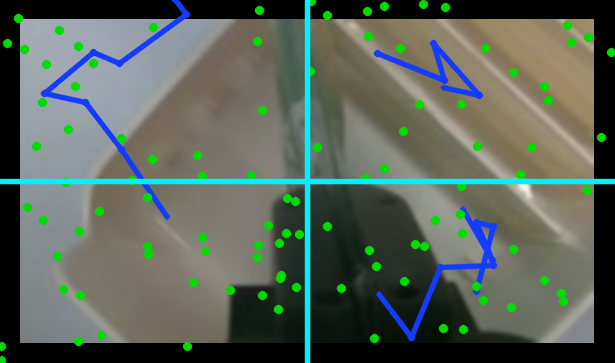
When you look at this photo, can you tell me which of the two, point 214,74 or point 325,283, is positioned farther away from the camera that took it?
Point 214,74

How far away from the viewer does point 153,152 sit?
12 inches

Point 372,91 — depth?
12 inches

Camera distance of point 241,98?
12 inches

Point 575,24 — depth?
11 inches

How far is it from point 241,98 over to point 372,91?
2 inches

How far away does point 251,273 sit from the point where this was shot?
12 inches

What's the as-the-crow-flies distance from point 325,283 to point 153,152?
8 inches

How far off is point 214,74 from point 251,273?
3 inches

